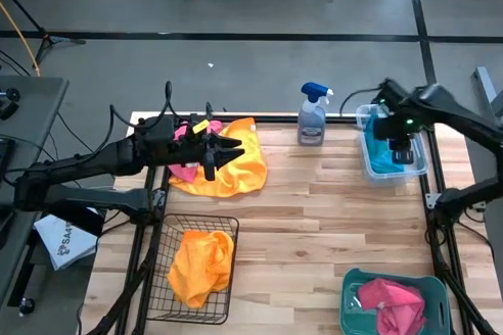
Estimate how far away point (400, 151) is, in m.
0.85
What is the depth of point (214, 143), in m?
0.79
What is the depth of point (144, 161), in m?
0.68
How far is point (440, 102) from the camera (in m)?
0.70
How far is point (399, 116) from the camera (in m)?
0.83
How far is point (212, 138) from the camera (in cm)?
78.0
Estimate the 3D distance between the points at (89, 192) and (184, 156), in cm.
30.4
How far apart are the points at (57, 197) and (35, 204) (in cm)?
5.0
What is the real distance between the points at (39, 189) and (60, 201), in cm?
8.1
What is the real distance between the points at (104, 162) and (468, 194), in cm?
85.8
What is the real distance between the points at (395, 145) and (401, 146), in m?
0.02
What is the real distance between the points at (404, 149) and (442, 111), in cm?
18.2
